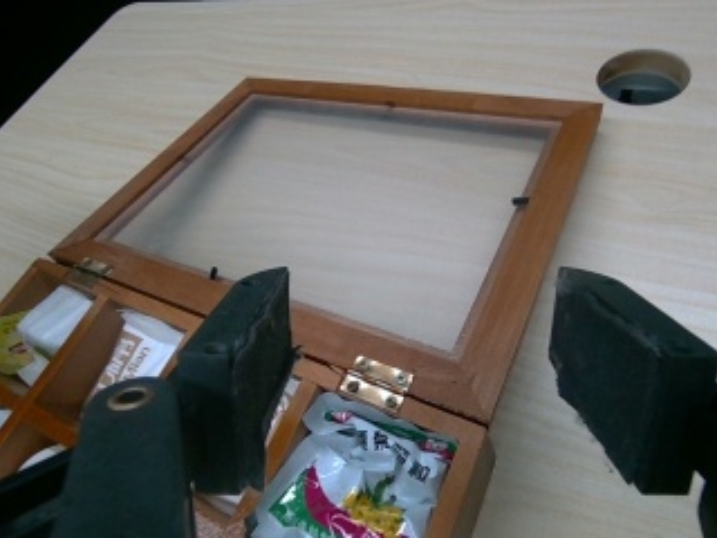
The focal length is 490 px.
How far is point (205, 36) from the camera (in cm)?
45.8
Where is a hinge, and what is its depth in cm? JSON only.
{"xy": [375, 382], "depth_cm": 17.8}
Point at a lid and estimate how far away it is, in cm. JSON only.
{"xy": [393, 189], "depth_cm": 29.4}
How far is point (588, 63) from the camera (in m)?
0.306
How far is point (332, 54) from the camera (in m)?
0.385
